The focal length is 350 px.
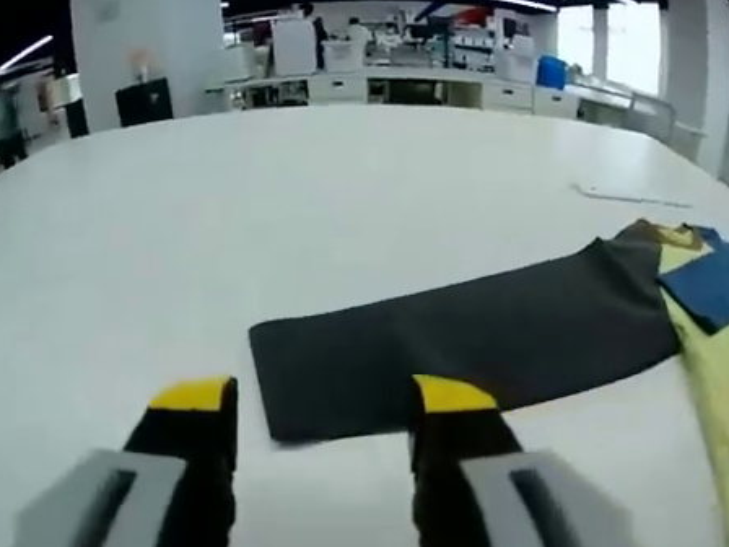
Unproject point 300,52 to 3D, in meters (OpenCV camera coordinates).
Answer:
(-0.392, -1.465, 1.920)

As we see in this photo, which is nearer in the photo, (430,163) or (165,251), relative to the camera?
(165,251)

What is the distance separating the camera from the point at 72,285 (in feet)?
0.778

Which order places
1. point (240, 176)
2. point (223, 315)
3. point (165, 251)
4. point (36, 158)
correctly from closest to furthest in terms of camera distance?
point (223, 315) → point (165, 251) → point (240, 176) → point (36, 158)

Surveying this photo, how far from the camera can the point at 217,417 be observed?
8.3cm

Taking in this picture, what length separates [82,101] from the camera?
1.860 meters

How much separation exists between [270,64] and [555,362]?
249.9cm

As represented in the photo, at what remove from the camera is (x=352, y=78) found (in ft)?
6.527

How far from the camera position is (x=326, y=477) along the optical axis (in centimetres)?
14.1

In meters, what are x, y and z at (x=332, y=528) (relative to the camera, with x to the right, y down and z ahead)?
(-0.009, 0.113, 0.120)

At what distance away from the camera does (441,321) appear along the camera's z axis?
0.225 m

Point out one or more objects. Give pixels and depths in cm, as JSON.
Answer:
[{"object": "white table", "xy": [108, 277], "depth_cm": 25.3}]

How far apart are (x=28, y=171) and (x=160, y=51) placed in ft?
5.717

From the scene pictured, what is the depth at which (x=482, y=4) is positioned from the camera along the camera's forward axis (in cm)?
495.3

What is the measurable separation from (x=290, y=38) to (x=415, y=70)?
931 millimetres

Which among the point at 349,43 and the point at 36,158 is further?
the point at 349,43

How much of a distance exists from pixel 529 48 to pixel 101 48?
329.6 centimetres

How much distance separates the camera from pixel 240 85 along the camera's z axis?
202.7 cm
